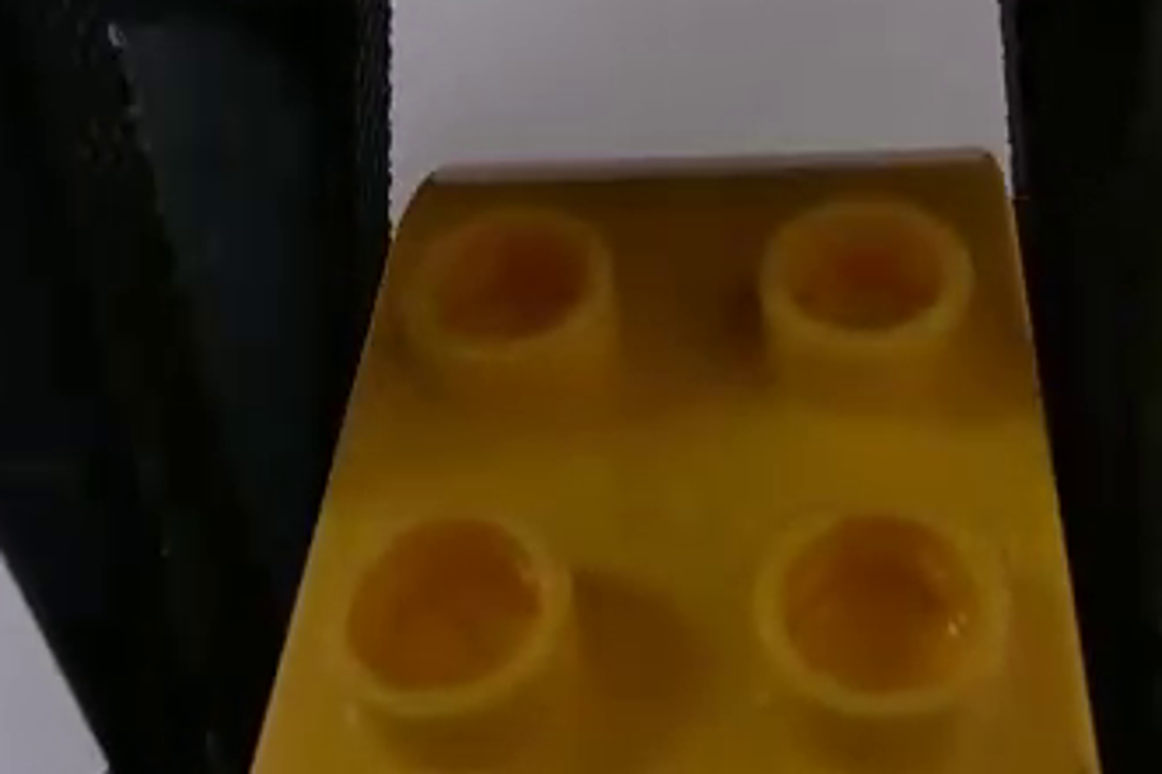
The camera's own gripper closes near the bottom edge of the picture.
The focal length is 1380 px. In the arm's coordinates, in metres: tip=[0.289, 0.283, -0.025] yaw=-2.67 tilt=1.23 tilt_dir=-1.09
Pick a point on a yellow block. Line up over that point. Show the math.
Yellow block: pixel (680, 751)
Where the gripper would land: (738, 747)
Offset right in the picture: about 0.000 m
Offset up in the picture: about -0.018 m
Picture right, in the arm's axes = (cos(yaw), sin(yaw)) = (cos(-2.67), sin(-2.67)) = (-0.891, -0.454)
Picture up, in the arm's axes = (-sin(yaw), cos(yaw)) = (0.454, -0.891)
Move = offset right * picture right + offset up * picture up = 0.000 * (-0.891, -0.454) + (-0.018) * (0.454, -0.891) = (-0.008, 0.016) m
Target = tip + move = (0.289, 0.283) + (-0.008, 0.016) = (0.281, 0.299) m
Distance to move = sqrt((-0.008)^2 + 0.016^2) = 0.018 m
Lined up already (within 0.02 m)? 0.018 < 0.02, so yes
